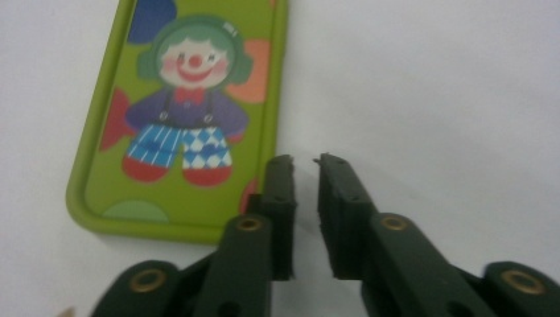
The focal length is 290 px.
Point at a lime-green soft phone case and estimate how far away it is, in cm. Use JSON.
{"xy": [176, 149], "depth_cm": 11.3}
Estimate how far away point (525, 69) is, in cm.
13.0
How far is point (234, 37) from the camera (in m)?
0.12
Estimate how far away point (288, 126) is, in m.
0.12
